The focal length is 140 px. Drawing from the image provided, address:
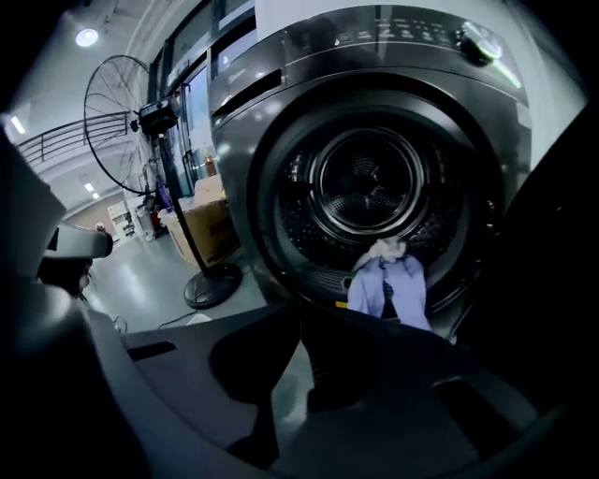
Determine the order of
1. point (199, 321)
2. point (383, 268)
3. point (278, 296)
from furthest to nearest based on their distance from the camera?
1. point (199, 321)
2. point (278, 296)
3. point (383, 268)

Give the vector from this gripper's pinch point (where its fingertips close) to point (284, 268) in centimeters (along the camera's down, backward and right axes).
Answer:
(3.4, -23.4, -4.1)

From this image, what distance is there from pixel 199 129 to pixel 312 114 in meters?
2.34

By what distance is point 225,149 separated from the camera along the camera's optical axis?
0.760 feet

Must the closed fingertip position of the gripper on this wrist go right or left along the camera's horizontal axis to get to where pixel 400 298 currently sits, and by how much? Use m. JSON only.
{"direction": "right", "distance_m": 0.207}

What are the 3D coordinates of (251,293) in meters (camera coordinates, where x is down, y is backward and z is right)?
(0.347, -0.761, -0.306)

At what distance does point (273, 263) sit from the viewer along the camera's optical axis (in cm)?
34.1

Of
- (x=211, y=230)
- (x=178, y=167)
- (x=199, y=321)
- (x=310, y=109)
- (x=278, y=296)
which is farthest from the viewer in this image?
(x=178, y=167)

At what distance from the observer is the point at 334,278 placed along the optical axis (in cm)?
34.3

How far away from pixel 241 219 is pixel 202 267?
72.6 cm

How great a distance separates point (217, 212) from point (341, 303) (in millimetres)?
1122

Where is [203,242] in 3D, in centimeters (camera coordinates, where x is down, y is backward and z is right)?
(6.7, -93.4, -75.5)

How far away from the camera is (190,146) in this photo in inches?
63.44

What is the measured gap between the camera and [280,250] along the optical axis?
32.2 centimetres

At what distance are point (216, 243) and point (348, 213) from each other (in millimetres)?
1027

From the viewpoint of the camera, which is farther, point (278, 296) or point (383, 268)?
point (278, 296)

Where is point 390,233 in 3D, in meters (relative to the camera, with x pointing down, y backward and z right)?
(-0.002, -0.588, 0.399)

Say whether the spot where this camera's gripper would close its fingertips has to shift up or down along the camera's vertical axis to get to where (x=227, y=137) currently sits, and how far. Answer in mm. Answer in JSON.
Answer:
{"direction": "up", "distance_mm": 236}

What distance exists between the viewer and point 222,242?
1.10 metres

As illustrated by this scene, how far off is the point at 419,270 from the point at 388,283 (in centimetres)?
7.8

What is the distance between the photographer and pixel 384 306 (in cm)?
26.9

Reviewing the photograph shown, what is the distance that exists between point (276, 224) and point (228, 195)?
0.420 feet

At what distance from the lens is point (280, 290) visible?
0.37 meters

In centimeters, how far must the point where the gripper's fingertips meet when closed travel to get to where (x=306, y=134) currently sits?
20.7

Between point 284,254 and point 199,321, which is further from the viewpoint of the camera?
point 199,321

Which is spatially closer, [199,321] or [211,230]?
[199,321]

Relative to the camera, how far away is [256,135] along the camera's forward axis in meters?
0.19
